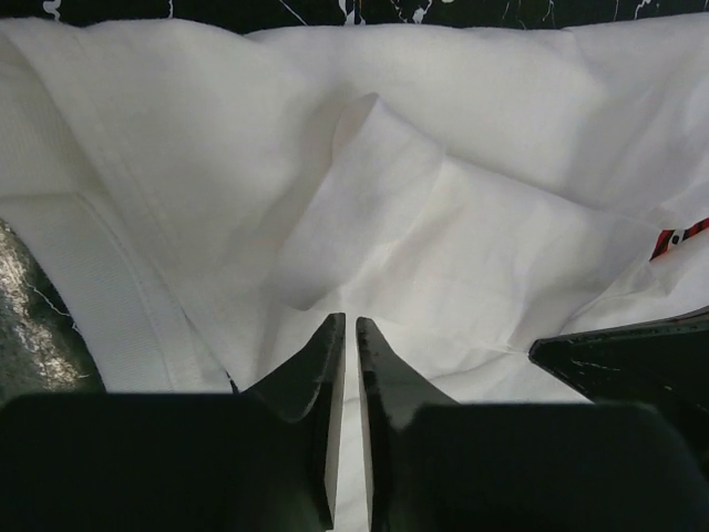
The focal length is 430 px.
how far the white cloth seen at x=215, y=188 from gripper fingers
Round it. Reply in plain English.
Estimated at 6 centimeters.
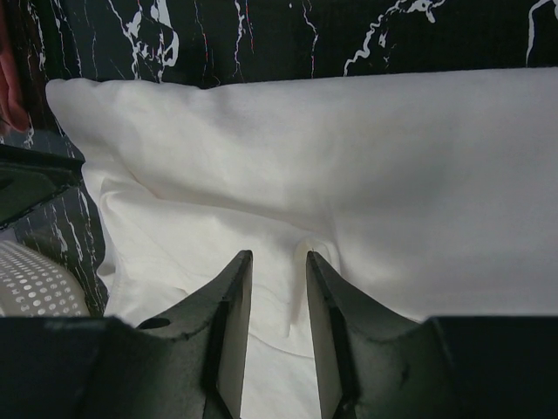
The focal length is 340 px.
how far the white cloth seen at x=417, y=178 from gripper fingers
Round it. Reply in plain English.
Estimated at 7 centimeters.
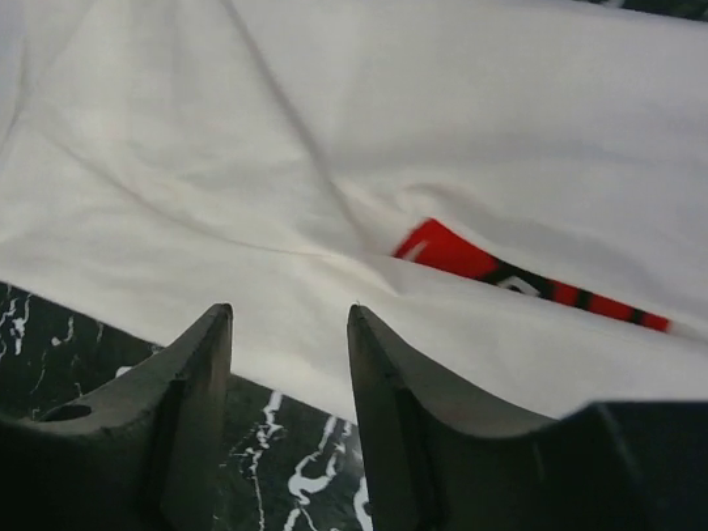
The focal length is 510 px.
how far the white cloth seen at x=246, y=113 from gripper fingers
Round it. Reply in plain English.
Estimated at 16 centimeters.
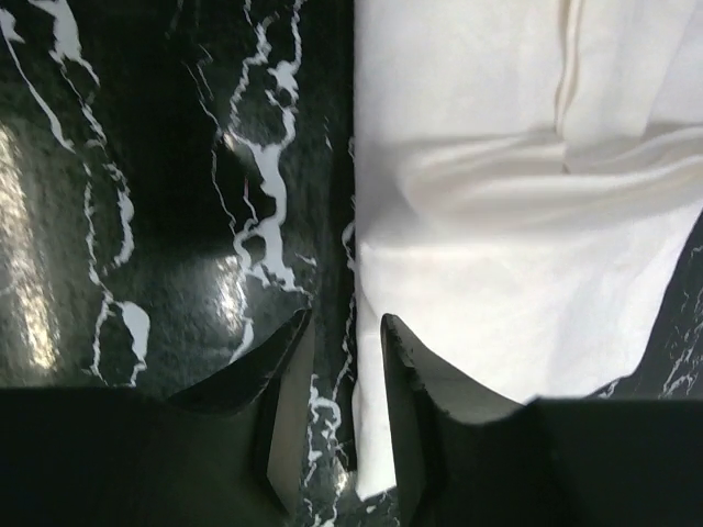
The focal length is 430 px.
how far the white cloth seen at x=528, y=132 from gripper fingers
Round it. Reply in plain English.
Estimated at 13 centimeters.
